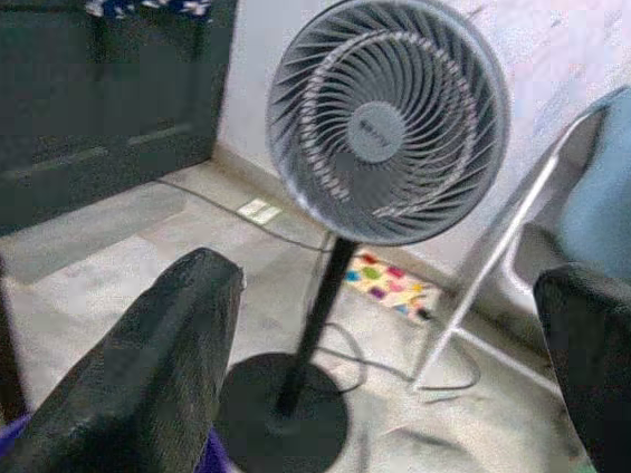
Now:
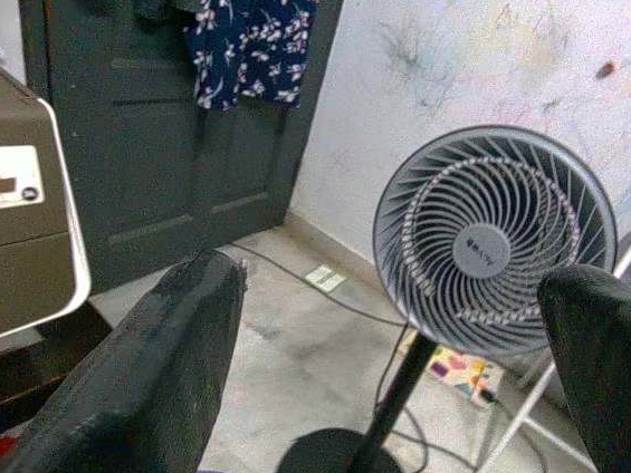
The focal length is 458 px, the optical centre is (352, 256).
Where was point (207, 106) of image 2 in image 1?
[97, 13]
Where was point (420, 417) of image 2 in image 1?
[358, 338]
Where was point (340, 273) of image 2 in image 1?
[275, 206]
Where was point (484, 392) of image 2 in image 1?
[420, 311]
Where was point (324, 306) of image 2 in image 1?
[258, 238]
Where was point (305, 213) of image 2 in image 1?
[234, 146]
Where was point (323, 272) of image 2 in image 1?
[257, 206]
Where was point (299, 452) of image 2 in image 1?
[236, 377]
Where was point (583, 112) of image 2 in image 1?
[506, 18]
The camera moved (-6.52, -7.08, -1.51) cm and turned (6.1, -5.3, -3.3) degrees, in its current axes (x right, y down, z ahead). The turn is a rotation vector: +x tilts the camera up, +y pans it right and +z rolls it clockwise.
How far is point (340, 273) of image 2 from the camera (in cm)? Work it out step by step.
Match in image 1: (275, 206)
Lens distortion: small
Corrected for the turn = (275, 206) rotated by (-6.1, 5.3, 3.3) degrees = (320, 252)
Parallax in y = 252 - 273 = -21 px
Pixels from centre = 252 - 256 = -4 px
Depth = (focal length * move down - pixels from centre * move ahead) / parallax = (458 * (-7.08) - (-4) * (-1.51)) / (-21) = (-3242.64 - 6.04) / (-21) = -3248.68 / (-21) = 154.7 cm
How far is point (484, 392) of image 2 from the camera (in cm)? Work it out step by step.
Match in image 1: (420, 311)
Lens distortion: small
Corrected for the turn = (420, 311) rotated by (-6.1, 5.3, 3.3) degrees = (461, 368)
Parallax in y = 368 - 392 = -24 px
Pixels from centre = 368 - 256 = 112 px
Depth = (focal length * move down - pixels from centre * move ahead) / parallax = (458 * (-7.08) - 112 * (-1.51)) / (-24) = (-3242.64 - (-169.12)) / (-24) = -3073.52 / (-24) = 128.1 cm
